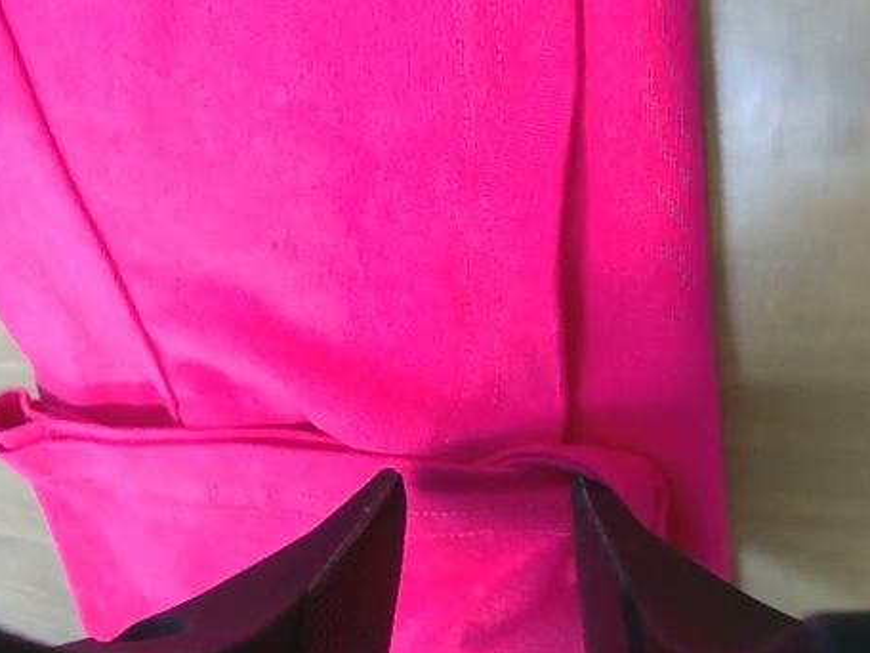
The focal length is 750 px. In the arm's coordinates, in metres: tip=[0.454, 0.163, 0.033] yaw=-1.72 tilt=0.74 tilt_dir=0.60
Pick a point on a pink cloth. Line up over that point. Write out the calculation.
Pink cloth: pixel (315, 209)
Where the gripper would land: (506, 468)
Gap right in the image ≈ -0.049 m
Gap up in the image ≈ 0.049 m
Image right, in the arm's axes = (cos(yaw), sin(yaw)) = (cos(-1.72), sin(-1.72)) = (-0.149, -0.989)
Image up, in the arm's axes = (-sin(yaw), cos(yaw)) = (0.989, -0.149)
Move = gap right × image right + gap up × image up = -0.049 × (-0.149, -0.989) + 0.049 × (0.989, -0.149) = (0.056, 0.041) m
Target = tip + move = (0.454, 0.163) + (0.056, 0.041) = (0.510, 0.204) m
Distance to move = √(0.056² + 0.041²) = 0.069 m
Already lined up (within 0.02 m)? 0.069 ≥ 0.02, so no
